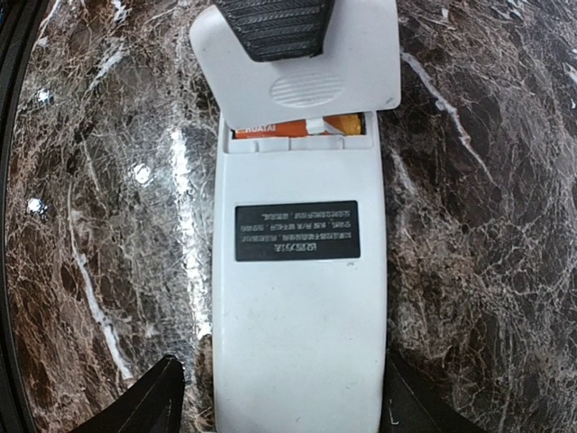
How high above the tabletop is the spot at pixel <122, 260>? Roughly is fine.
0 in.
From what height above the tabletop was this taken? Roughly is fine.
4 in.
